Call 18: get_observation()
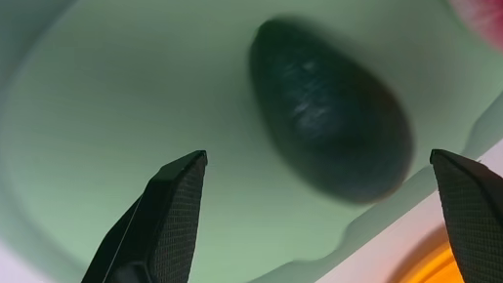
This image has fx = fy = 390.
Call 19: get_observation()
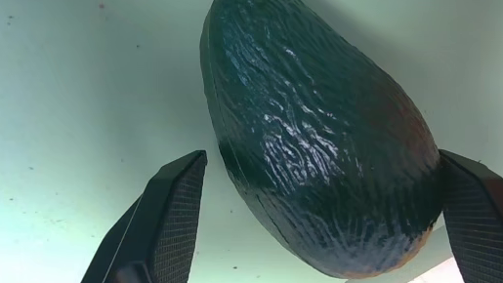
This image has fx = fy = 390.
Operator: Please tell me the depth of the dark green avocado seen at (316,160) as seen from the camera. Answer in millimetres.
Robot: 97 millimetres
